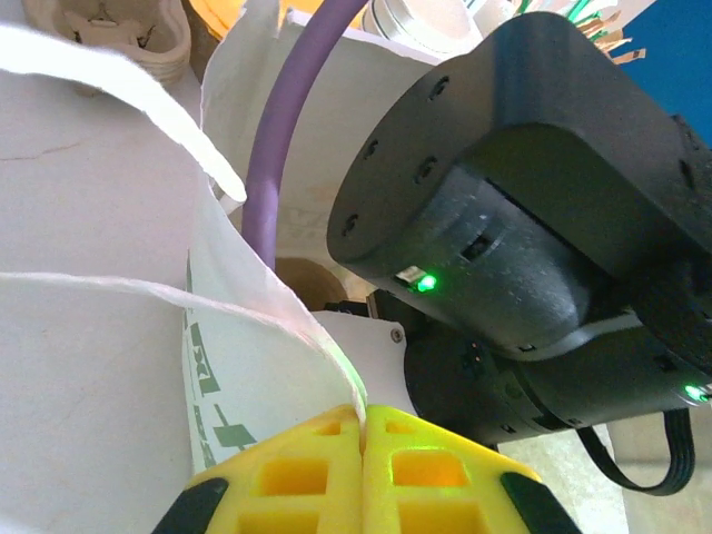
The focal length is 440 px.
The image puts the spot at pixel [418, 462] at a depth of seventy-one millimetres.
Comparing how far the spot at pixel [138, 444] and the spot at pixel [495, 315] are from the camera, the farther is the spot at pixel [138, 444].
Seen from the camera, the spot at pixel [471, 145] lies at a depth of seventy-eight millimetres.
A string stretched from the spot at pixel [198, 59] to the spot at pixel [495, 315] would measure three hundred ninety-nine millimetres.
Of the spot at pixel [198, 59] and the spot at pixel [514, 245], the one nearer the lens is the spot at pixel [514, 245].
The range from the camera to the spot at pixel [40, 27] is two hundred ninety millimetres.
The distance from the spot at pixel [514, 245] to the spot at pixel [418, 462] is forty-seven millimetres.
